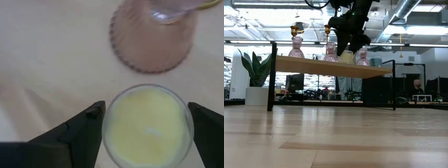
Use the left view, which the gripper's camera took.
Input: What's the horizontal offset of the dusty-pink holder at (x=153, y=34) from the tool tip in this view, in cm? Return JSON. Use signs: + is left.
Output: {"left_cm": -0.7}
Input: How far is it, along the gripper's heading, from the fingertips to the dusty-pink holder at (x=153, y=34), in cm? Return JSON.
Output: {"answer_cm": 4.8}
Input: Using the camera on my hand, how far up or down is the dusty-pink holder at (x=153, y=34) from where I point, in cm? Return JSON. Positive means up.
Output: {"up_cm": 4.1}
